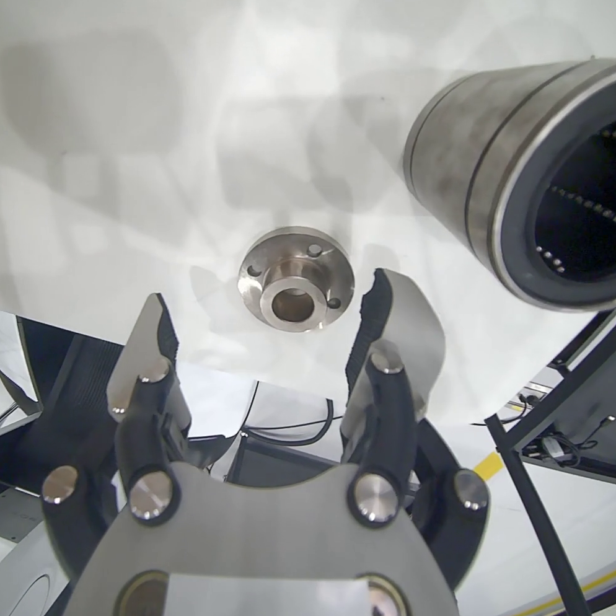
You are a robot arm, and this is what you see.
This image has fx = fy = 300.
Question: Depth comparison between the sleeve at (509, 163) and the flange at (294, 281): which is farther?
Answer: the flange

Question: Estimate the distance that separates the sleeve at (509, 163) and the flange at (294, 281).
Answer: approx. 0.083 m

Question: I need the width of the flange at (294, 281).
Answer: approx. 0.054 m

